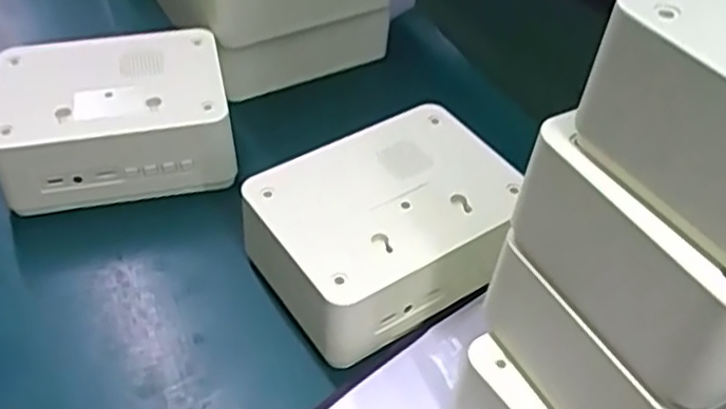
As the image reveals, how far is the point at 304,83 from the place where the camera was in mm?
569

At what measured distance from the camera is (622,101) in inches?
9.63

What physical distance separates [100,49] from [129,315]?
7.49 inches

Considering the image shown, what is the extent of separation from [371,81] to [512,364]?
323 mm

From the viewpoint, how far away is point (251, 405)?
375mm

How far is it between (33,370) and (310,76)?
28.5cm

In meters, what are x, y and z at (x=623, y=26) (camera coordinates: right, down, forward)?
(0.080, -0.054, 0.230)

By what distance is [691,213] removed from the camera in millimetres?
230

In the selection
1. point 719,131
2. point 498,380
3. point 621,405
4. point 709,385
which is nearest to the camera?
point 719,131

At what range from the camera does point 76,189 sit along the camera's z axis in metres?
0.45

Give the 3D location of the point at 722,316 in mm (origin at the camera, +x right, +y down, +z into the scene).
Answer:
(106, 33, 221)

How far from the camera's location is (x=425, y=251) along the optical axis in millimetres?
377

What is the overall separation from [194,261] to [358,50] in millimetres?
219

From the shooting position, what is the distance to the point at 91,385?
38.4 centimetres

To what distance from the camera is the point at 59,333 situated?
41.0 cm

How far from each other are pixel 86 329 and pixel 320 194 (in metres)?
0.15

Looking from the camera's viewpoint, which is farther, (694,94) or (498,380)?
(498,380)

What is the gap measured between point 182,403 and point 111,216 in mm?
146

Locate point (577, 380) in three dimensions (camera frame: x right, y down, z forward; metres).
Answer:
(0.085, 0.069, 0.296)

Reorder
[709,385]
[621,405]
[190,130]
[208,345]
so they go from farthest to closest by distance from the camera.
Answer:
[190,130] > [208,345] > [621,405] > [709,385]

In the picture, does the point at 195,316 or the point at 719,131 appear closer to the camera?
the point at 719,131

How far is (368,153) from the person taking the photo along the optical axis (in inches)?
16.89

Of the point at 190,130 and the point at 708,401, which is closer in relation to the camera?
the point at 708,401
